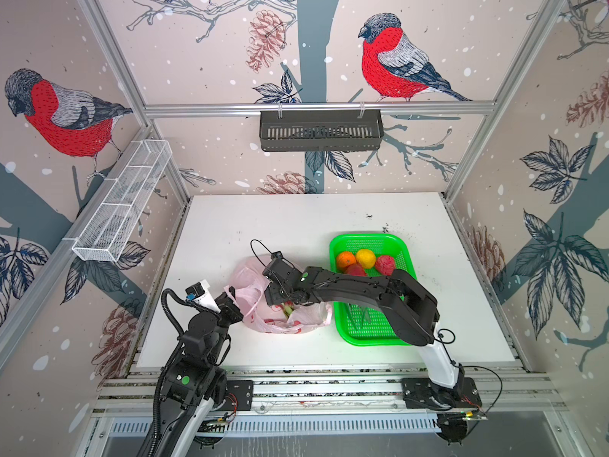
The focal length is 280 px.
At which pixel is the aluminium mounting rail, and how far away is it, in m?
(278, 393), 0.756 m
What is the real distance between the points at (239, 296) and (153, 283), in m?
0.451
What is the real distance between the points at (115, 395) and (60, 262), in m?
0.415
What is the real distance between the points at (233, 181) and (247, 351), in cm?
71.8
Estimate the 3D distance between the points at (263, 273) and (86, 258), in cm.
42.8
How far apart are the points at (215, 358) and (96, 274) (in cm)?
43.2
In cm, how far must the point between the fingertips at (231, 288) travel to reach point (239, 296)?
3.2
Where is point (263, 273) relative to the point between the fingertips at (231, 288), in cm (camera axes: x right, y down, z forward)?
10.0, -5.5, -6.5
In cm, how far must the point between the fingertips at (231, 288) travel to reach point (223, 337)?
15.3
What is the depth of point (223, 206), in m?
1.238
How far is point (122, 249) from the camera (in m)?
0.693
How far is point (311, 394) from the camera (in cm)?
75.6
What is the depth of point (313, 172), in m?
1.214
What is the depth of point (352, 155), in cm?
115.6
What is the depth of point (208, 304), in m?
0.681
